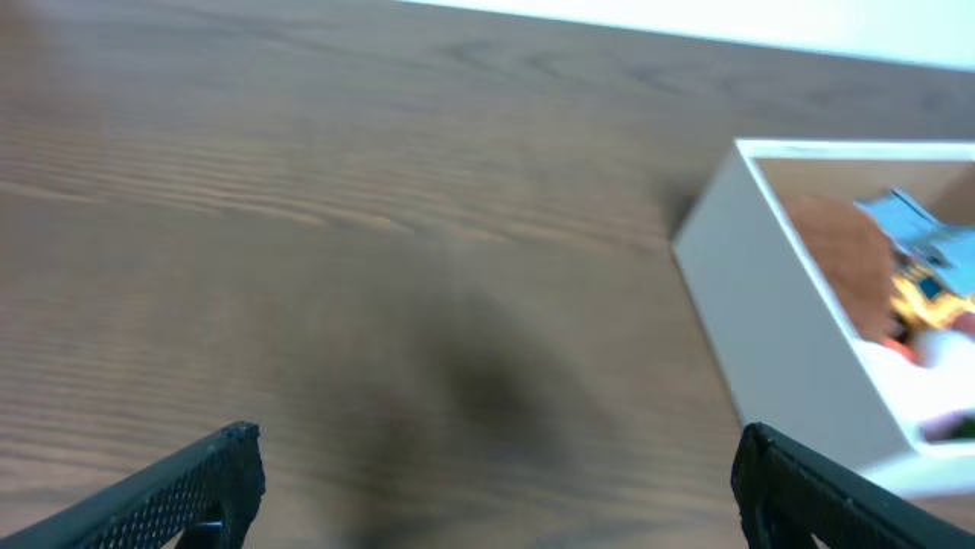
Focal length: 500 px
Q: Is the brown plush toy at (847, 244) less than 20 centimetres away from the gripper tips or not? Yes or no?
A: no
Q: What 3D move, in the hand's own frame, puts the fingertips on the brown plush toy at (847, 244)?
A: right by 20.6 centimetres, down by 3.6 centimetres, forward by 19.1 centimetres
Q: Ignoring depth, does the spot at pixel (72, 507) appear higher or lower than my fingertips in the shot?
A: lower
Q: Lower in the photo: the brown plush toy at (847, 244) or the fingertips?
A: the fingertips
